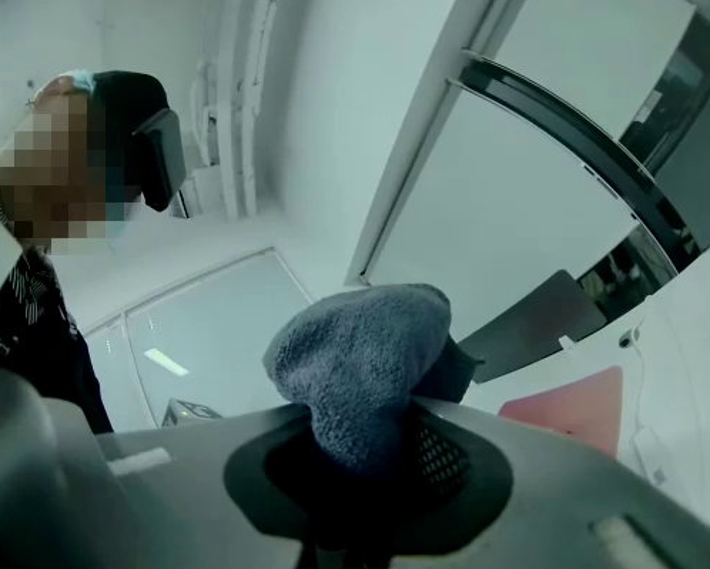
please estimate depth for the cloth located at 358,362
90mm
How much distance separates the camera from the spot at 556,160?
440mm
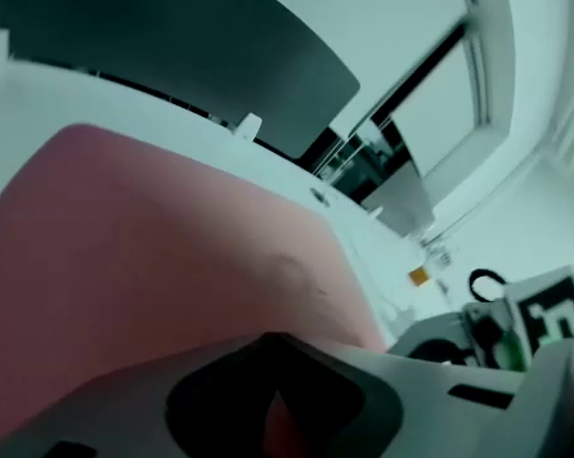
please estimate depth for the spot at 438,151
963mm
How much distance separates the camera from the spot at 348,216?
517mm
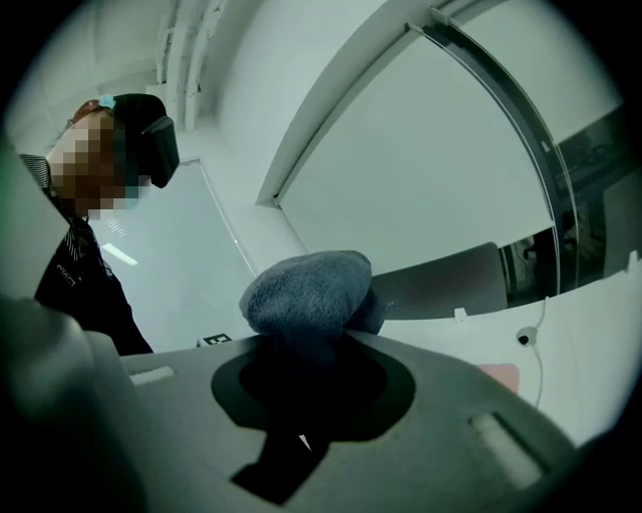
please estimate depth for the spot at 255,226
798mm
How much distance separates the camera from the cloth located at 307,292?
95mm
